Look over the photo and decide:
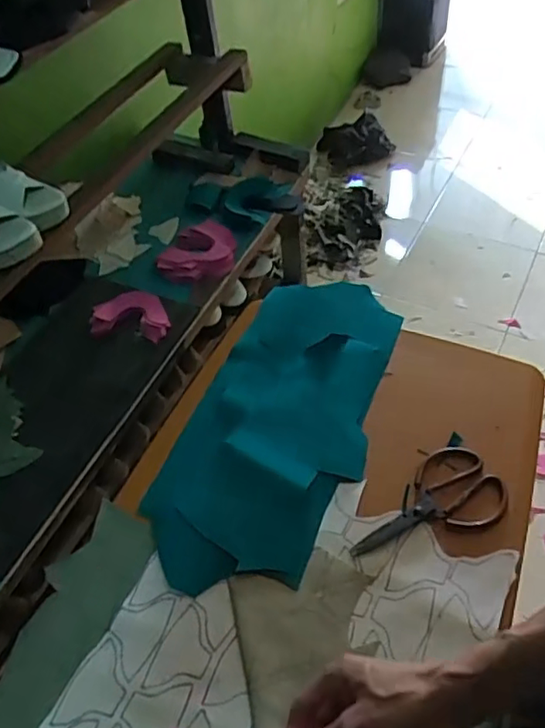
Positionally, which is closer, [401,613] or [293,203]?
[401,613]

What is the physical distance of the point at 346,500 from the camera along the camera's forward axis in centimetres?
75.5

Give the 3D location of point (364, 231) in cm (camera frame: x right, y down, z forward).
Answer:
(31.5, -45.2, 207.0)

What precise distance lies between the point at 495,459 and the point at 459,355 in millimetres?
172

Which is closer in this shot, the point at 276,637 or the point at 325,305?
the point at 276,637

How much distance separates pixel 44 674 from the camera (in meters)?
0.682

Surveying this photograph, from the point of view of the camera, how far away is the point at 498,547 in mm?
694

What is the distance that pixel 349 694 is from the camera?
46.9cm

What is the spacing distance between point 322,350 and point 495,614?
1.351 ft

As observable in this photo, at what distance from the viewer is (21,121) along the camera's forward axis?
1.539 meters

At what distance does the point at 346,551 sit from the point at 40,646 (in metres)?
0.359

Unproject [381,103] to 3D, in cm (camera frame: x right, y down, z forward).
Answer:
(45.7, -109.1, 251.8)

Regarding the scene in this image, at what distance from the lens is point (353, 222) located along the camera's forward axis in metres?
2.047

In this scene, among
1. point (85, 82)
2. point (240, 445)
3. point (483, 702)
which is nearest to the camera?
point (483, 702)

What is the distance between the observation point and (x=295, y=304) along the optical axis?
0.940 metres

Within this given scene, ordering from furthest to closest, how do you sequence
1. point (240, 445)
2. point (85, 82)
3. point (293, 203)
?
point (85, 82), point (293, 203), point (240, 445)

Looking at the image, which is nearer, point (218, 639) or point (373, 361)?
point (218, 639)

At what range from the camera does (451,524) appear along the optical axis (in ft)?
2.336

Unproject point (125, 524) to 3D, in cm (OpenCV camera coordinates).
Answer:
(-18.1, 19.8, 77.4)

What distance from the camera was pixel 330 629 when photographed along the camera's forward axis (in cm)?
66.2

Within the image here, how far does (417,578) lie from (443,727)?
0.830ft

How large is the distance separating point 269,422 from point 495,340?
3.788ft

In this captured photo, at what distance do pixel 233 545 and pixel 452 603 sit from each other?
0.252 metres
